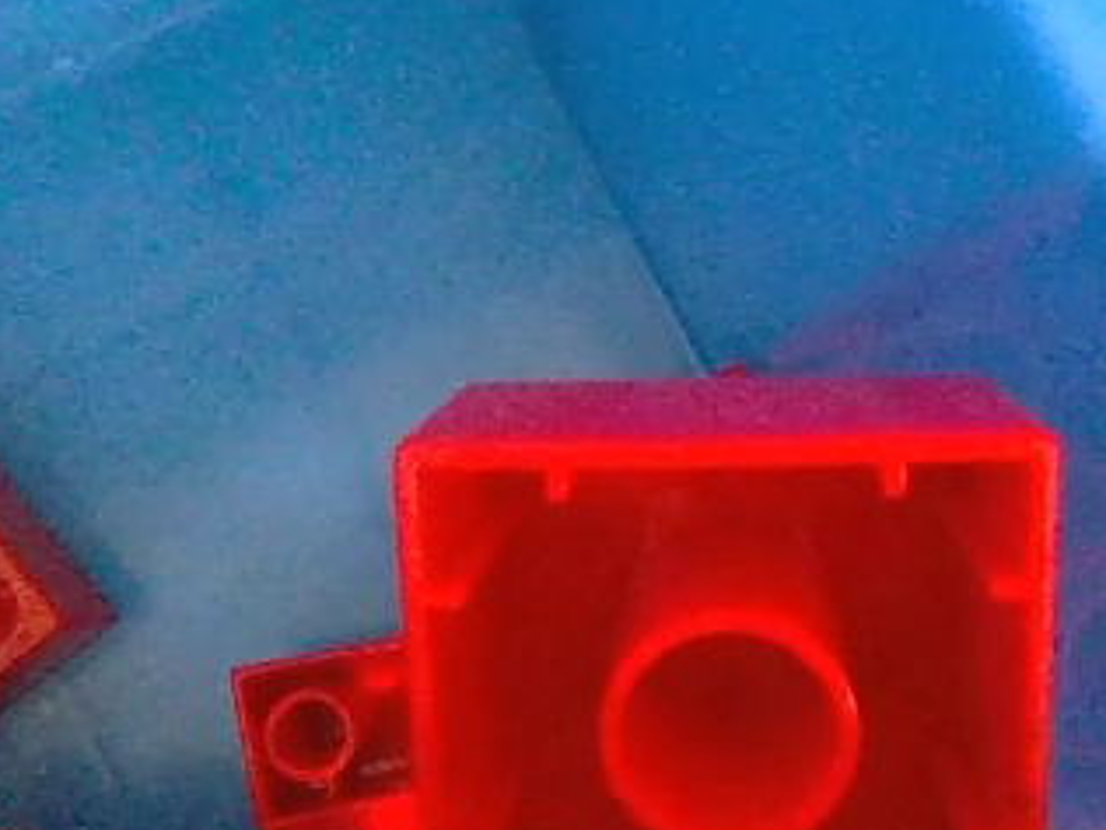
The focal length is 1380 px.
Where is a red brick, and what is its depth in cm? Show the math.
Position in the image: (726, 828)
Edges: (421, 812), (1041, 812)
Size in pixels = 1041 − 421 = 620 px
True size ≈ 3.0 cm
Distance from the camera = focal length × true size ÷ size in pixels = 1380 × 3.0 ÷ 620 = 6.7 cm
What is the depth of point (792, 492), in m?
0.071
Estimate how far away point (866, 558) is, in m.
0.071
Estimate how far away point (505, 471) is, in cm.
6.9
